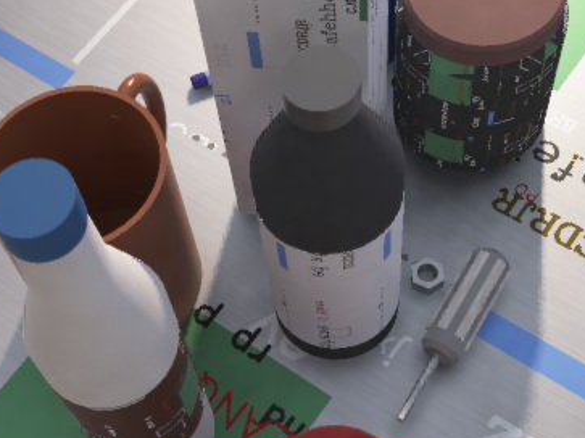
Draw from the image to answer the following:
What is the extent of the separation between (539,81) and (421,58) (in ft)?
0.195

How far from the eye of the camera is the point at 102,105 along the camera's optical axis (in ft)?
1.713

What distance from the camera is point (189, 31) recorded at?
26.54 inches

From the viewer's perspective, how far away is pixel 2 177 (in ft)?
1.155

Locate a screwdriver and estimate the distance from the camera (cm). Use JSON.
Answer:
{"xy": [460, 314], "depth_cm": 54.6}

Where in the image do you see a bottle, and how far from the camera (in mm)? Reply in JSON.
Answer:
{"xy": [329, 208], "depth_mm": 437}

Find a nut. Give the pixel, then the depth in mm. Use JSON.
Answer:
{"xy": [429, 268], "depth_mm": 579}

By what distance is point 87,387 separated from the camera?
0.413 metres

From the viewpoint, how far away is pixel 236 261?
0.593 meters

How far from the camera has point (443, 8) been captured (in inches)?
20.95

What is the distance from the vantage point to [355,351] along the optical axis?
55.5 cm

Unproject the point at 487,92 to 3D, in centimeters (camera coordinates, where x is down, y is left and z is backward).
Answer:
(-6.1, -9.4, -54.2)

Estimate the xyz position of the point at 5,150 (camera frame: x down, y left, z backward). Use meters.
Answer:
(-0.033, 0.137, -0.518)

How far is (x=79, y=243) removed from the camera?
0.360 metres
